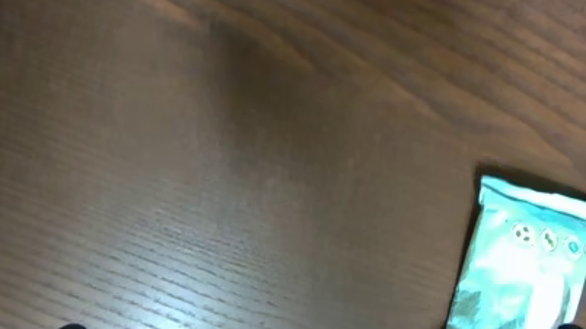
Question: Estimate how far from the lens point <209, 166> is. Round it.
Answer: Roughly 25 cm.

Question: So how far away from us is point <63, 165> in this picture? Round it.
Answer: Roughly 25 cm.

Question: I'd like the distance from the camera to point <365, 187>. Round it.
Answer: Roughly 26 cm.

